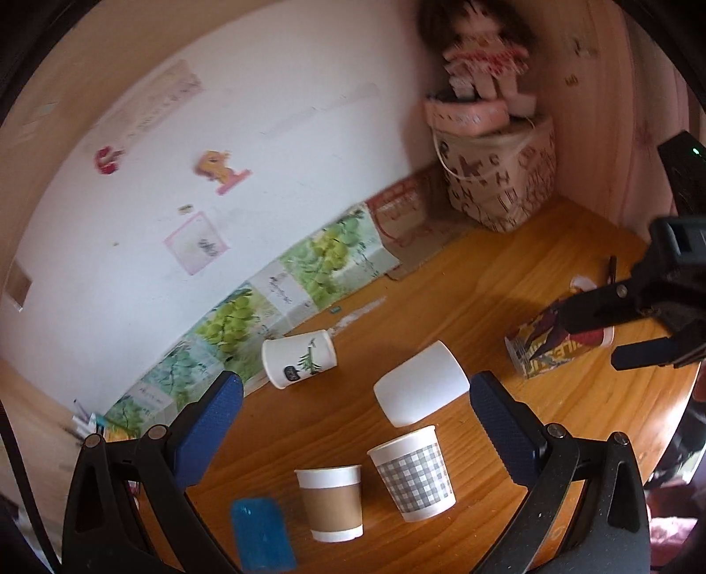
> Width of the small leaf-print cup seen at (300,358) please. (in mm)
60 mm wide.
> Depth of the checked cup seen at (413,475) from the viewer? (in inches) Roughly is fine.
8 in, roughly.
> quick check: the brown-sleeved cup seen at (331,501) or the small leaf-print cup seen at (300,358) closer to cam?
The brown-sleeved cup is the nearer one.
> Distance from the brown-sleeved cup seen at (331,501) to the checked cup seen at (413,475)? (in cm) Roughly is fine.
Close to 8 cm.
